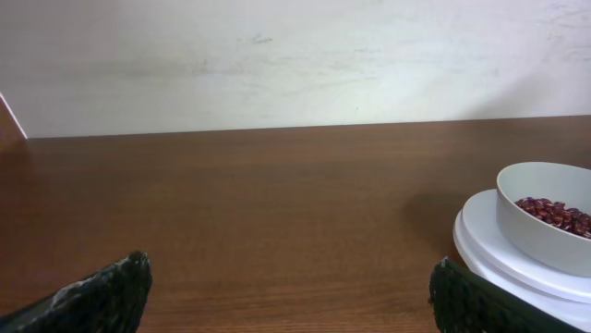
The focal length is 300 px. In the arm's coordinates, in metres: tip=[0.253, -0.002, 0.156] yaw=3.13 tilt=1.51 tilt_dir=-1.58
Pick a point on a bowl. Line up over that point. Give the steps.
Bowl: pixel (555, 181)
Going straight down, the gripper lands: below the image
Error right in the image ≈ 0.260 m
Error up in the image ≈ 0.192 m
Image right, in the arm's axes = (cos(yaw), sin(yaw)) = (cos(3.13), sin(3.13)) = (-1.000, 0.012)
Image up, in the arm's axes = (-sin(yaw), cos(yaw)) = (-0.012, -1.000)
Move = error right * image right + error up * image up = 0.260 * (-1.000, 0.012) + 0.192 * (-0.012, -1.000) = (-0.262, -0.189) m
Target = tip + move = (0.253, -0.002) + (-0.262, -0.189) = (-0.009, -0.191) m
Distance to move = sqrt((-0.262)^2 + (-0.189)^2) = 0.323 m
Already lined up (within 0.02 m)? 0.323 >= 0.02, so no
